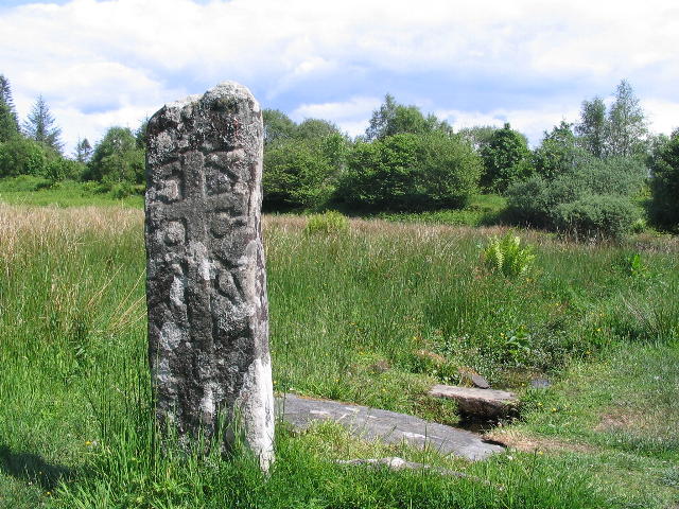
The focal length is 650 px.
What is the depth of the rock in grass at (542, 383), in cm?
735.9
